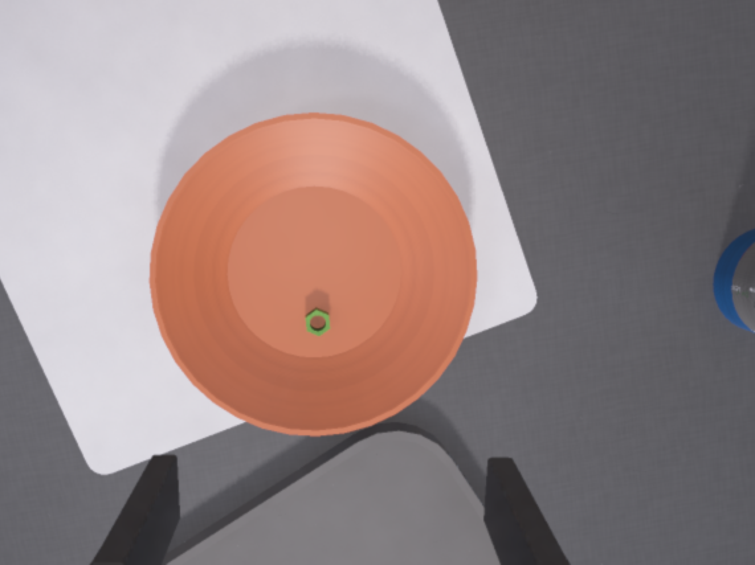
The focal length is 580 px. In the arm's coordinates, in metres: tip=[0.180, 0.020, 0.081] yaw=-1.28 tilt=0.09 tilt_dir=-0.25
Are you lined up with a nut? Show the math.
Nut: at (317, 330)
Spot straight below the gripper: (319, 338)
Gap right in the image ≈ -0.001 m
Gap up in the image ≈ 0.006 m
Image right, in the arm's axes = (cos(yaw), sin(yaw)) = (cos(-1.28), sin(-1.28)) = (0.287, -0.958)
Image up, in the arm's axes = (-sin(yaw), cos(yaw)) = (0.958, 0.287)
Move = gap right × image right + gap up × image up = -0.001 × (0.287, -0.958) + 0.006 × (0.958, 0.287) = (0.005, 0.003) m
Target = tip + move = (0.180, 0.020) + (0.005, 0.003) = (0.185, 0.023) m
Distance to move = √(0.005² + 0.003²) = 0.006 m
Lined up (within 0.02 m)? 0.006 < 0.02, so yes
